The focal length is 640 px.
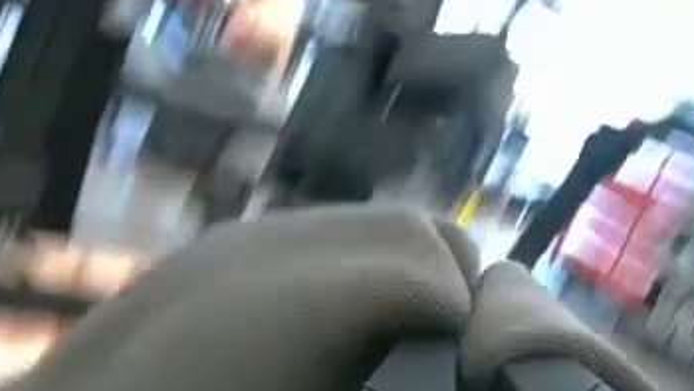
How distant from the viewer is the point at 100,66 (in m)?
0.603

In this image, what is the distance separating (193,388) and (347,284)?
2.9cm

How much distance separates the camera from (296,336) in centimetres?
9.7

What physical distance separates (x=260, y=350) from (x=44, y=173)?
594 mm

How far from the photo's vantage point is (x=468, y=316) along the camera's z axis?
93mm

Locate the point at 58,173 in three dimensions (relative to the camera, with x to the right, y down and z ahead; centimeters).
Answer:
(-27.4, -2.0, 64.5)

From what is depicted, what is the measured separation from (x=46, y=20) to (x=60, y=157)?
0.135m

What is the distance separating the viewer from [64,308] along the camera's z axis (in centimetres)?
68.1

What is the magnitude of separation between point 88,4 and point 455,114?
0.353 meters

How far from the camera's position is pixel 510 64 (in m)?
0.385

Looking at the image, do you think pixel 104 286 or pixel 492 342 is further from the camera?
pixel 104 286

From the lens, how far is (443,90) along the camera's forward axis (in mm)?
368

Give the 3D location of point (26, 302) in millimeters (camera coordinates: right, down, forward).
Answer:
(-318, 108, 670)

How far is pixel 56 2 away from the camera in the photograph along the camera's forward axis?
55.1cm

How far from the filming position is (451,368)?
0.076 metres

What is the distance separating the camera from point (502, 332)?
0.086 meters

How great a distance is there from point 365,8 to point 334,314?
1.051 ft

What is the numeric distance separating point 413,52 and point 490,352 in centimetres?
31.6

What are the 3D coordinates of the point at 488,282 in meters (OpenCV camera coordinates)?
(0.024, 0.014, 0.104)
